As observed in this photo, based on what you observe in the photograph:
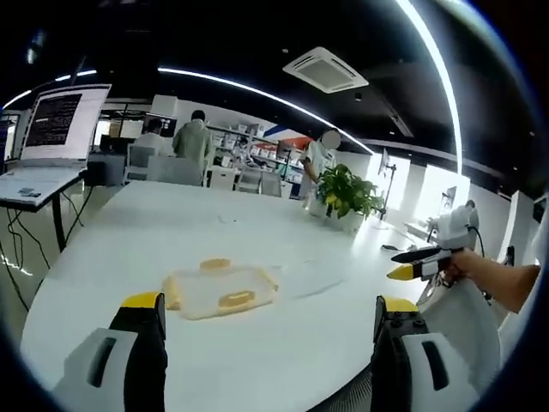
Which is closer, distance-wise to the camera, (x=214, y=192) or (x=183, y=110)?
(x=214, y=192)

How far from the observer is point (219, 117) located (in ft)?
16.838

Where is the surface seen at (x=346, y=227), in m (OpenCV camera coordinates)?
(0.393, 0.083, 0.908)

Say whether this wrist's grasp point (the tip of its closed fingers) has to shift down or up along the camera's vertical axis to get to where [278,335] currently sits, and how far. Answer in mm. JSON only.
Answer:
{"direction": "down", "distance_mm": 130}

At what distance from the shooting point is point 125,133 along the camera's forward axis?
10.358 feet

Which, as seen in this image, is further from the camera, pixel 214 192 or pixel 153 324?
pixel 214 192

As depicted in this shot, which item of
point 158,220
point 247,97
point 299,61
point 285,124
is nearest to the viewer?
point 158,220

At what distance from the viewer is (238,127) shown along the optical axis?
18.449ft

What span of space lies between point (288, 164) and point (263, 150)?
1174mm

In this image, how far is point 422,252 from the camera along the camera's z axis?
0.945ft

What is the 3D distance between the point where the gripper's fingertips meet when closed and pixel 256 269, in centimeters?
27.3

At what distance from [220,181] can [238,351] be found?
10.355 ft

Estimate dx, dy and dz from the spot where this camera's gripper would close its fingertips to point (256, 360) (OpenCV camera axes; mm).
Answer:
(-17, 135, 47)

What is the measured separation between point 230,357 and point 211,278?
6.65 inches

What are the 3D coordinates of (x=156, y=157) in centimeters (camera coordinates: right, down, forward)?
(-90.9, -43.1, 117.5)

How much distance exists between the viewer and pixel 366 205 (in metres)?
0.851

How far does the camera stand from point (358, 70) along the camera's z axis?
186.1cm

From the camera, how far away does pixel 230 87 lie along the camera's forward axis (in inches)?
163.77

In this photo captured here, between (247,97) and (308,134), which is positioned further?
(308,134)

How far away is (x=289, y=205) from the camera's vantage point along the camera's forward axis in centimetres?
123.4

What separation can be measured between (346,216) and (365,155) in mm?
5685

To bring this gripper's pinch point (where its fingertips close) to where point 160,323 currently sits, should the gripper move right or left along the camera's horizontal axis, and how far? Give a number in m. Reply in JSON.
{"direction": "left", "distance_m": 0.057}

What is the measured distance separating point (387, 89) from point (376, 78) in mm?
338

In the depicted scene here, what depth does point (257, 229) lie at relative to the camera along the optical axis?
2.090ft

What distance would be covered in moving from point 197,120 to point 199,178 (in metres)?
1.288

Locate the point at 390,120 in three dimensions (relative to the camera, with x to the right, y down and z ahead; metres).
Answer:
(2.865, -2.211, 3.274)

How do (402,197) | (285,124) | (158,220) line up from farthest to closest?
(285,124) → (402,197) → (158,220)
